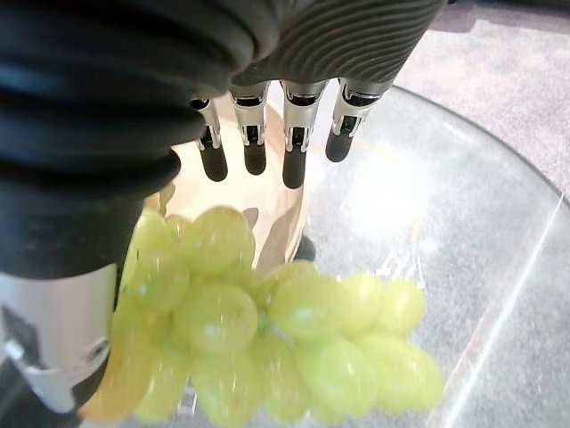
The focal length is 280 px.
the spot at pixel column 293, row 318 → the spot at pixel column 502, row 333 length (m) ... 0.555
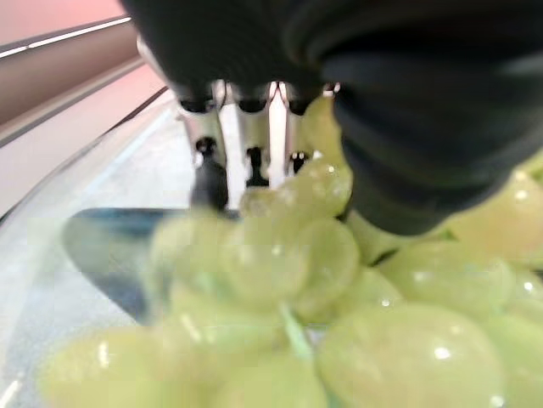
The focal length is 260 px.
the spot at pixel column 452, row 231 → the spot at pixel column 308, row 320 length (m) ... 0.051
